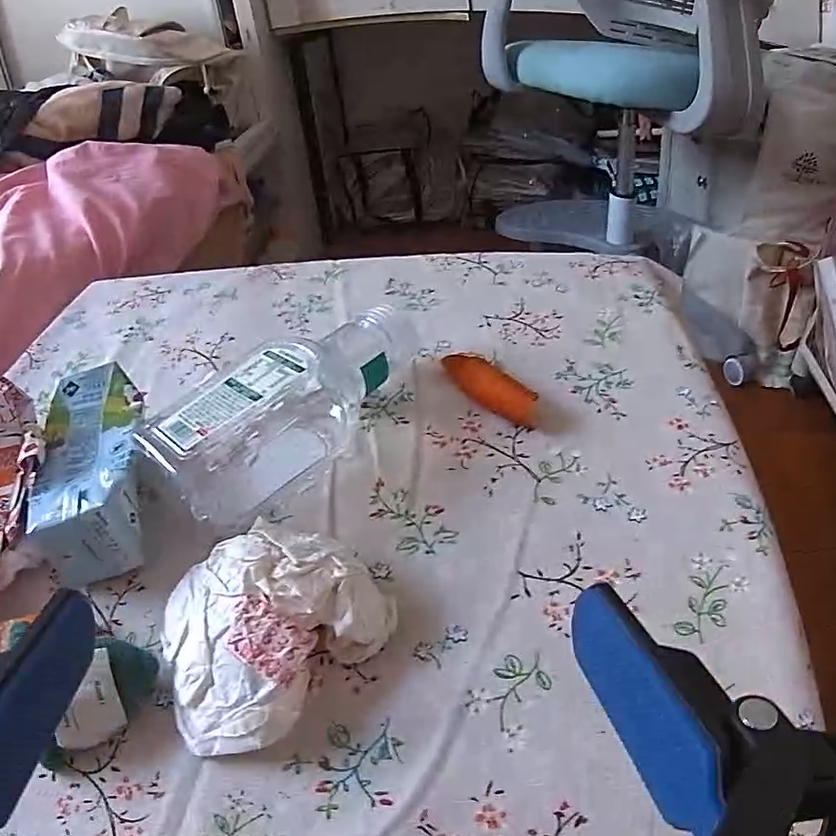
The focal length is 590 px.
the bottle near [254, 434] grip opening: 71 mm
